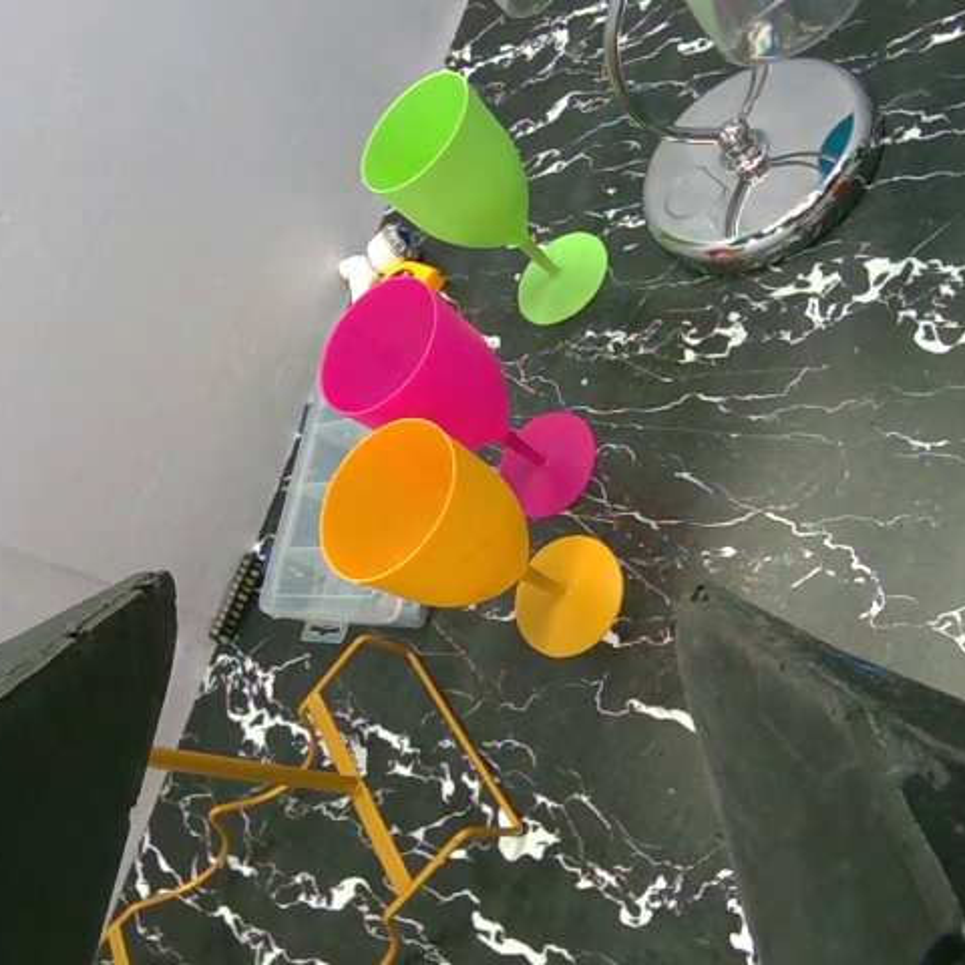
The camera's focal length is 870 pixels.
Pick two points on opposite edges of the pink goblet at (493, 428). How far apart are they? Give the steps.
True span ~ 18.6 cm
Opposite edges: (342, 320), (582, 492)
Span in pixels = sqrt((582 - 342)**2 + (492 - 320)**2) = 295 px
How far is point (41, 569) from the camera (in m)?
0.64
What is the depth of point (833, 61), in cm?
54.4
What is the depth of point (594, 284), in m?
0.60
